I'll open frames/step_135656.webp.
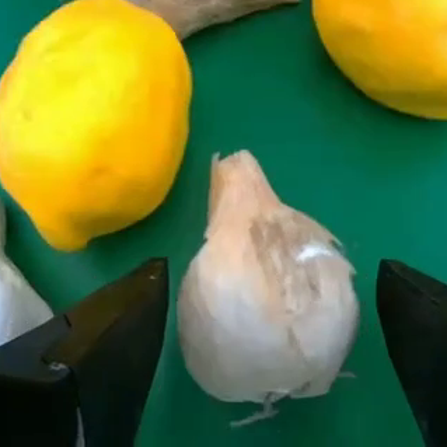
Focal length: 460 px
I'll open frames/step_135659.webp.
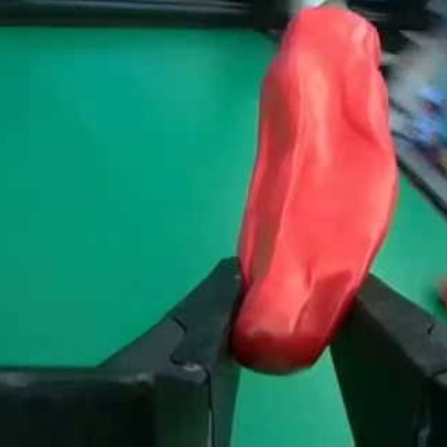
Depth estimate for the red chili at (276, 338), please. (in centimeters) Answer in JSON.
{"value_cm": 8.0}
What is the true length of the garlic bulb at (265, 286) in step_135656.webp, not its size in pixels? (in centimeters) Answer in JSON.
{"value_cm": 5.8}
